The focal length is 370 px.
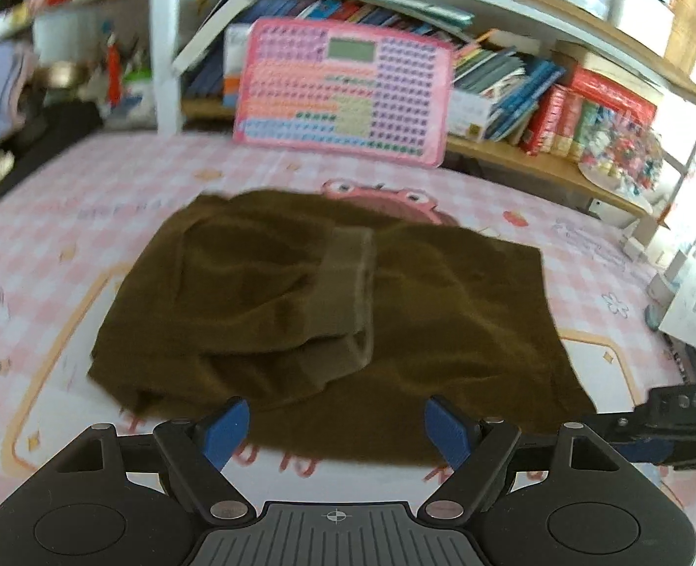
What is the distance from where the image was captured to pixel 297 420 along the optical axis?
20.6cm

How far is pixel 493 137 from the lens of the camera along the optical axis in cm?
57.8

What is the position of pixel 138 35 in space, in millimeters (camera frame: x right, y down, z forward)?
(-482, -599, 615)

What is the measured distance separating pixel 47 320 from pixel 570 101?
2.732 feet

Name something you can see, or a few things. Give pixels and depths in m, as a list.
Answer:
- brown garment [436,319]: 0.270 m
- pink checked tabletop [150,181]: 0.417 m

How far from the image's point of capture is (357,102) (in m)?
0.499

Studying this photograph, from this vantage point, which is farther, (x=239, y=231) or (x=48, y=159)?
(x=48, y=159)

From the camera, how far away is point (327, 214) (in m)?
0.337

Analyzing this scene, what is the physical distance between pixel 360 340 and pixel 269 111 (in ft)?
1.384

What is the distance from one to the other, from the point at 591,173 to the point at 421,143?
1.143 ft

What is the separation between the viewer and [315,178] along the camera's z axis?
1.496 ft

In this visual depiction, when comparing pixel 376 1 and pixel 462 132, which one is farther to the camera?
pixel 462 132

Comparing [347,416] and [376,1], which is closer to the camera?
[347,416]

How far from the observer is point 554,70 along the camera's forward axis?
0.479 meters

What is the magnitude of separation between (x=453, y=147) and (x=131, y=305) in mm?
510

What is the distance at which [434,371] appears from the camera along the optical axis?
0.239 metres

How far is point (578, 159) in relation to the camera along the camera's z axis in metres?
0.610

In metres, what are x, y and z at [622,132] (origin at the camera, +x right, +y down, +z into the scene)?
(0.484, -0.279, 0.475)
